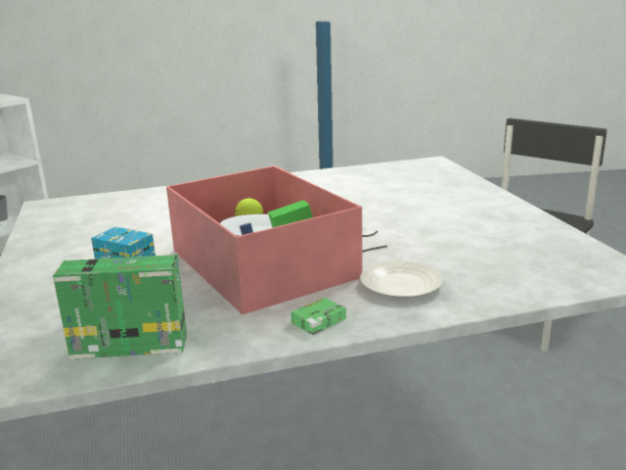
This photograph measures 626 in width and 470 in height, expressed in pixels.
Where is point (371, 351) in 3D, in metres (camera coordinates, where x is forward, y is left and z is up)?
(1.198, -0.110, -0.219)

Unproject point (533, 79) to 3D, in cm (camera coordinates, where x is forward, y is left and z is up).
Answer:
(458.8, -159.2, 111.9)

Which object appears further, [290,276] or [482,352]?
[482,352]

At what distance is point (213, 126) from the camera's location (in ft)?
14.607

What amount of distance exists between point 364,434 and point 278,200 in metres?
0.951

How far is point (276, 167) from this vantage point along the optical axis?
167.2 cm

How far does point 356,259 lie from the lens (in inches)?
55.49

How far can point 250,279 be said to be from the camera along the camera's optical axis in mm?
1277

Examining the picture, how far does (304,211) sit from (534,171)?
3.855 m

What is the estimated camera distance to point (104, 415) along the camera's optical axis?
2318mm

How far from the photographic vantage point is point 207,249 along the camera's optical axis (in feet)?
4.544

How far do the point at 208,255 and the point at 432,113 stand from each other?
138.27 inches

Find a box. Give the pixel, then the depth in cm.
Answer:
(290, 213), 142.4 cm

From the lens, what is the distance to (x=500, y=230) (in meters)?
1.671

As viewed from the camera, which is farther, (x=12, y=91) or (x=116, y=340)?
(x=12, y=91)

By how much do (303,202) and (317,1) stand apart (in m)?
3.133

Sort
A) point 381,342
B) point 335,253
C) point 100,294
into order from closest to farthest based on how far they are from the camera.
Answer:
point 100,294
point 381,342
point 335,253

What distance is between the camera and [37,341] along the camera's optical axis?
122.2 centimetres
